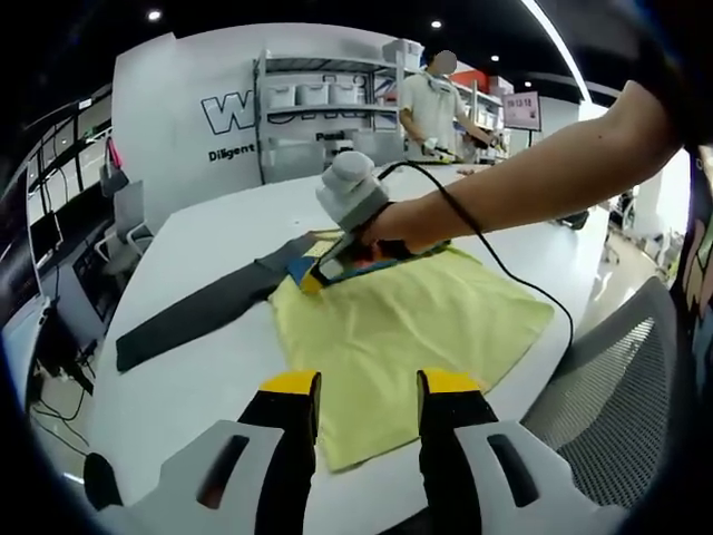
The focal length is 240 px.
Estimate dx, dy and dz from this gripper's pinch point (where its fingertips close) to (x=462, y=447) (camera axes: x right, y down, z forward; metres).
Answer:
(0.030, -0.001, -0.078)

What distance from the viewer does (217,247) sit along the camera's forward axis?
476 millimetres

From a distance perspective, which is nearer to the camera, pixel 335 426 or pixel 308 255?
pixel 335 426

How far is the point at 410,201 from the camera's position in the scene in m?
0.248

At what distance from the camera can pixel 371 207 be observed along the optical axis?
0.250m

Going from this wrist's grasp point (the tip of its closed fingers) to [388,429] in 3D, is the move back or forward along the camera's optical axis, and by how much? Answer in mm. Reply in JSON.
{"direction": "forward", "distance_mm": 49}

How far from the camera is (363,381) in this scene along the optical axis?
0.716 ft

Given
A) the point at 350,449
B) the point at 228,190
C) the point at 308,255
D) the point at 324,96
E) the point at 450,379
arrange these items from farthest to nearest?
1. the point at 228,190
2. the point at 324,96
3. the point at 308,255
4. the point at 350,449
5. the point at 450,379

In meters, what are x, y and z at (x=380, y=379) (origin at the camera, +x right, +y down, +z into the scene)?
(0.018, 0.113, 0.219)

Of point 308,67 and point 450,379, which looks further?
point 308,67

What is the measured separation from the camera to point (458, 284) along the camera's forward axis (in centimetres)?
34.7

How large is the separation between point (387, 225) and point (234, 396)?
24.9 cm

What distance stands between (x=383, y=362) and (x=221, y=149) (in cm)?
271.5

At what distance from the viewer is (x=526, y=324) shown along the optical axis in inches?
10.37

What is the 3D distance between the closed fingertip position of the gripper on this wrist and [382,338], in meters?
0.147

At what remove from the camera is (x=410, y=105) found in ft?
4.209

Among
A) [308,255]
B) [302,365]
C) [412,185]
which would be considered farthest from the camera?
[412,185]

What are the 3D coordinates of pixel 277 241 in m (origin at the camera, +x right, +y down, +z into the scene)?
(-0.182, -0.055, 0.488)

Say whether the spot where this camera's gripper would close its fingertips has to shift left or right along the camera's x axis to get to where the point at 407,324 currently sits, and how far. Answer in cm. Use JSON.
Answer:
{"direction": "right", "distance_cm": 5.8}

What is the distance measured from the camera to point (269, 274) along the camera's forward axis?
375 mm

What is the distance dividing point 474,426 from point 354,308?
0.258 m

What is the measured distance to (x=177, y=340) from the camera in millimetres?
245

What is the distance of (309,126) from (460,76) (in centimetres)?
313.4

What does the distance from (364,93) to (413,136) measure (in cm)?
193.2

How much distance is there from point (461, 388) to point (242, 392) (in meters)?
0.218

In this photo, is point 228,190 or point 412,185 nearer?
point 412,185

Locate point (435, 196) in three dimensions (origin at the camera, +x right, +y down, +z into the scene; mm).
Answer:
(76, -73, 232)
